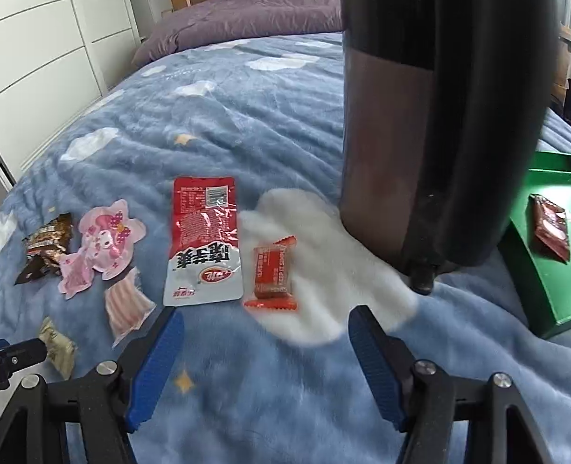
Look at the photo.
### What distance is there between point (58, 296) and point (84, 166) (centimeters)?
Close to 25.0 centimeters.

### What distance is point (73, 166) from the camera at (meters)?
Maybe 0.382 meters.

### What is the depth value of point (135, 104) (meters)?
Roughly 0.560 meters.

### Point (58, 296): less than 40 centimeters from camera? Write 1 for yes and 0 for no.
1

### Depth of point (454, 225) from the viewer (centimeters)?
About 10.5 centimeters from the camera.

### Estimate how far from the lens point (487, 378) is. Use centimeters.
That's 13.7 centimeters.

